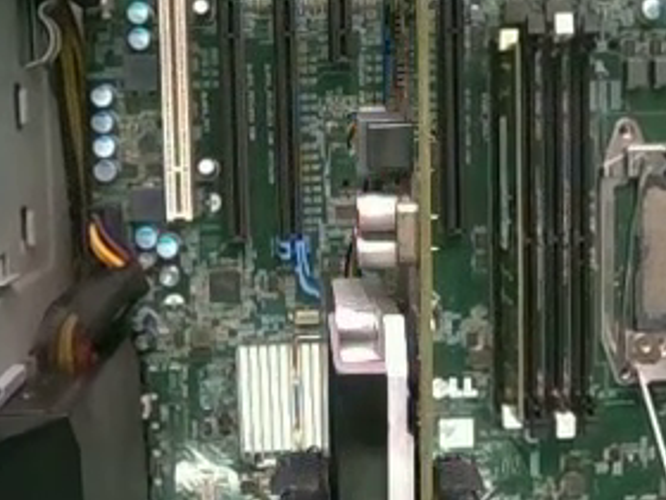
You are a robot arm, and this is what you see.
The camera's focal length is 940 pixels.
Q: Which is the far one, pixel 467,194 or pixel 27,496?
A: Pixel 467,194
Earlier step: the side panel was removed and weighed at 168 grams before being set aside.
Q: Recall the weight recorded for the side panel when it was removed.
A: 168 grams
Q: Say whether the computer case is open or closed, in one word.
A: Open
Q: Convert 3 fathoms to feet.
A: 3 fathoms is equal to 18 feet.
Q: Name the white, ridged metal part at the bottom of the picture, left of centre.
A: A heatsink
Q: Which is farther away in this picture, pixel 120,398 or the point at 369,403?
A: Pixel 120,398
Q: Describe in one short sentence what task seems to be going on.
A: Someone or a robot seems to be working on the parts inside a desktop computer.
